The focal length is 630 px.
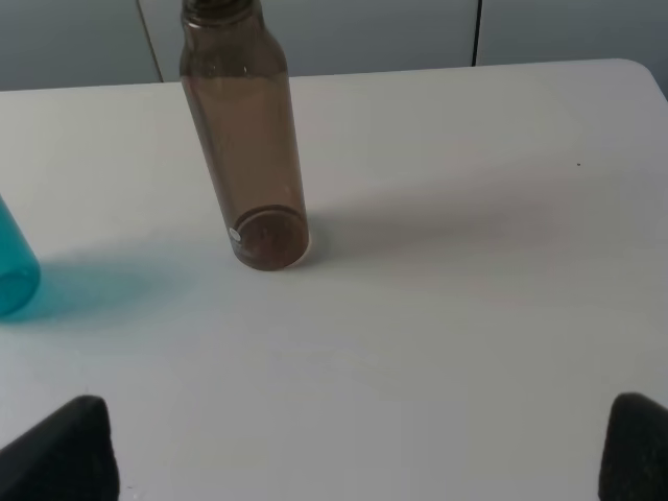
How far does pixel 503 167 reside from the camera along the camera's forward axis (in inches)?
22.22

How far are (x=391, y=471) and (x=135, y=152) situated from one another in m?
0.380

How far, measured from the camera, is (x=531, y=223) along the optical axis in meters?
0.518

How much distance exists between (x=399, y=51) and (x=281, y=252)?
389 mm

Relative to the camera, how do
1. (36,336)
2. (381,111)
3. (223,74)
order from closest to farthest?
(223,74) < (36,336) < (381,111)

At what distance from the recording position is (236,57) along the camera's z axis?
14.32 inches

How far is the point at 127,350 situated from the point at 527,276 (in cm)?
29.7

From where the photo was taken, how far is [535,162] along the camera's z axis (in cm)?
56.7

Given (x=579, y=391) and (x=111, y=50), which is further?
(x=111, y=50)

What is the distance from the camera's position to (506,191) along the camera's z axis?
54.4 cm

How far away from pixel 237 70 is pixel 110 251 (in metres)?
0.222

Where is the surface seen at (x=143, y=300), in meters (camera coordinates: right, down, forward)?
(-0.146, 0.036, 0.483)

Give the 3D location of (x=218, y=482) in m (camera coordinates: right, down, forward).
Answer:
(-0.070, 0.137, 0.382)

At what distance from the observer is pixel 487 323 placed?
1.484 ft

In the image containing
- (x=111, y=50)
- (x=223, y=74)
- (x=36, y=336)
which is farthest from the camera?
(x=111, y=50)

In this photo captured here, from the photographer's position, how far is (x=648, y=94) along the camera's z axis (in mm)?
623

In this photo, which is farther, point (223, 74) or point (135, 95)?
point (135, 95)

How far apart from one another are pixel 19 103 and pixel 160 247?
0.867 ft

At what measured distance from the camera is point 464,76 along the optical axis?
653mm

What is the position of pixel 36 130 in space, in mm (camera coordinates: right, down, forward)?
(-290, -117, 621)

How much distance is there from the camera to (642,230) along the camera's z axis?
508 millimetres

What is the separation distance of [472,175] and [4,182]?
0.417m

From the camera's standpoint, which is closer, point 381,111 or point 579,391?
point 579,391
